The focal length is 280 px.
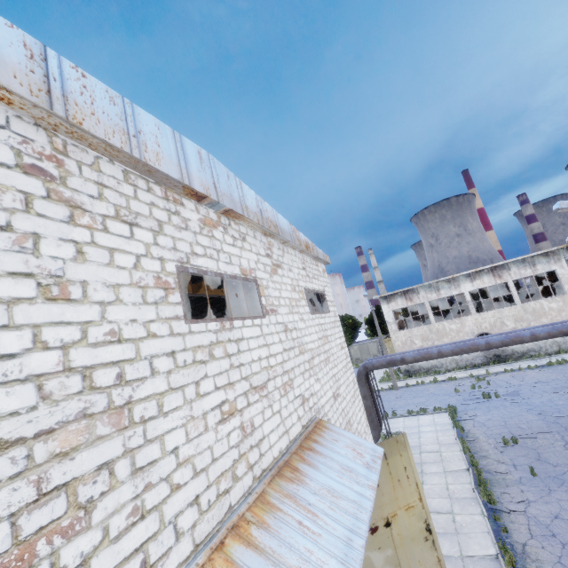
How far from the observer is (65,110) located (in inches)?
138

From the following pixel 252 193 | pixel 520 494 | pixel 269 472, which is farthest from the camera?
pixel 520 494

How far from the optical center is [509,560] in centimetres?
816

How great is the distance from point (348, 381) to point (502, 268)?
2754 cm

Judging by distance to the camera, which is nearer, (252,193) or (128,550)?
(128,550)

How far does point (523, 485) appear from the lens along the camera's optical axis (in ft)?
37.1

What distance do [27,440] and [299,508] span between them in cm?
418

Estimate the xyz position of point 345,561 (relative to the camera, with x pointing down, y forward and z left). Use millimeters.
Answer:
(4002, 4098, -890)

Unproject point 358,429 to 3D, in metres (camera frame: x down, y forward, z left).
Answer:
(5.97, 11.62, -3.03)

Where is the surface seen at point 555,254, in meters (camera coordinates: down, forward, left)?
(-2.97, 28.41, -27.12)

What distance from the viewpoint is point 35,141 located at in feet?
11.1

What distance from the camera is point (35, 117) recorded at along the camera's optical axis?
11.1 feet

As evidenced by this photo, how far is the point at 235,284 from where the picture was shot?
582 inches

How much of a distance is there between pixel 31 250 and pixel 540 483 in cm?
1721

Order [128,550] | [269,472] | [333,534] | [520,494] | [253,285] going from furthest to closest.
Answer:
1. [520,494]
2. [253,285]
3. [269,472]
4. [333,534]
5. [128,550]

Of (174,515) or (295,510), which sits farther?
(295,510)

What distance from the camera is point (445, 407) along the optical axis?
2131 cm

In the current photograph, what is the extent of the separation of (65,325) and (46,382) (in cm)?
60

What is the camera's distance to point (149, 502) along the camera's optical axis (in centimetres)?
332

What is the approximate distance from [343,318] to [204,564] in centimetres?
5927

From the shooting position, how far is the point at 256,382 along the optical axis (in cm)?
606

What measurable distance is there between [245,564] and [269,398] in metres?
2.86
